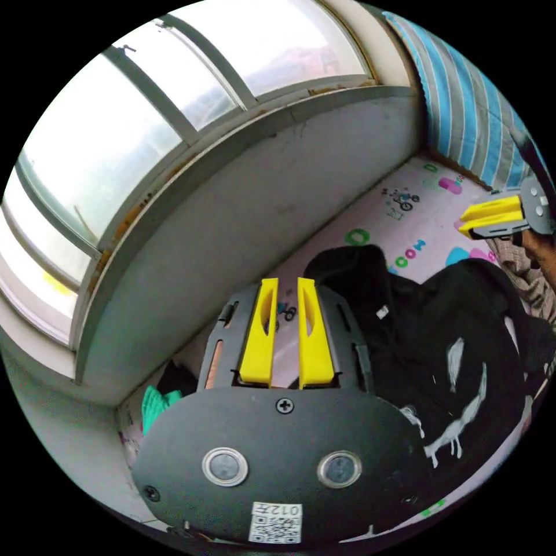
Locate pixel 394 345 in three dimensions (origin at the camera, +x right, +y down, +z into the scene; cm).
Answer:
(26.8, 15.1, 31.5)

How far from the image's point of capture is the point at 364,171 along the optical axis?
550mm

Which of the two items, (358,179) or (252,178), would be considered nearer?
(252,178)

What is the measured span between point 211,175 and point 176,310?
0.520m

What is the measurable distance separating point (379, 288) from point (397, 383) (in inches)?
9.86

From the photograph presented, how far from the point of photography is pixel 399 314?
1.132ft

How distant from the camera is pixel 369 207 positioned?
582 mm

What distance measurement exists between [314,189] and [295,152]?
0.505 feet

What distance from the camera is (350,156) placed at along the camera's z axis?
1.570 feet

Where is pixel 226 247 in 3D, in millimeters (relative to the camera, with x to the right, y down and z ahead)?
(-187, -116, 526)

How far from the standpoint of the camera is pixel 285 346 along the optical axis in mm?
484

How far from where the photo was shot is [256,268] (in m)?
0.639

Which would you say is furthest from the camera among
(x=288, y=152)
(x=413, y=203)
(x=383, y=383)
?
(x=413, y=203)

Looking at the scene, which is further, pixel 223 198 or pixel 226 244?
pixel 226 244

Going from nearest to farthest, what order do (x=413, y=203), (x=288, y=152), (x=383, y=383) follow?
(x=383, y=383) < (x=288, y=152) < (x=413, y=203)

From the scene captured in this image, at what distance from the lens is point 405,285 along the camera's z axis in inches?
14.03

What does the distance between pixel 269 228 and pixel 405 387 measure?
61.7 centimetres

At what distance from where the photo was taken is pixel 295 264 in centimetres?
62.2

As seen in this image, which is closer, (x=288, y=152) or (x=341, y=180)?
(x=288, y=152)

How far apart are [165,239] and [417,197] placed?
957mm

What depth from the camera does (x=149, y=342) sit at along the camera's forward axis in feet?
1.973

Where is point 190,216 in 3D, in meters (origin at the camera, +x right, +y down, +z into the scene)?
(-0.264, -0.188, 0.408)

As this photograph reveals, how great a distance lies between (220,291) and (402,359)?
0.640 m
